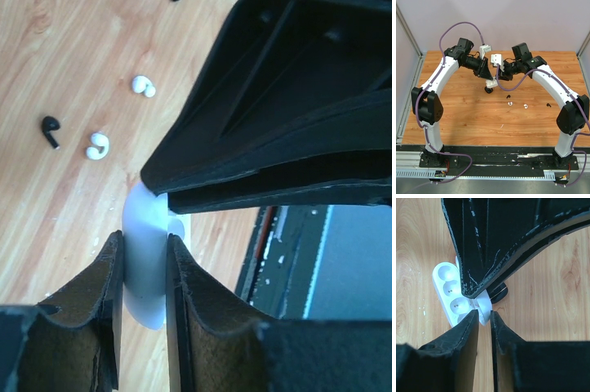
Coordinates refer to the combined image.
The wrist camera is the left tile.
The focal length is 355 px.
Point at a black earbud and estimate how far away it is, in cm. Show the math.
Location: (49, 123)
Edges: (50, 116), (50, 145)
Size in the image = 145 - 116 = 29 px
Actual size: about 2.7 cm
Distance from the camera = focal length * actual size / size in the image = 355 * 2.7 / 29 = 33.1 cm
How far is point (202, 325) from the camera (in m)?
0.066
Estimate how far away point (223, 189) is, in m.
0.132
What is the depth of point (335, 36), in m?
0.100
